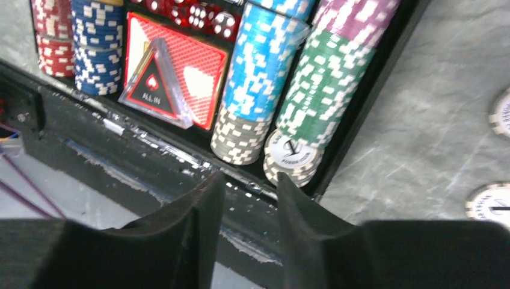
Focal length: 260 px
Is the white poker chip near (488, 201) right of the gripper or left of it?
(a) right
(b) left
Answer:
a
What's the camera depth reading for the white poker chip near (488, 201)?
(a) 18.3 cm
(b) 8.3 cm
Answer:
a
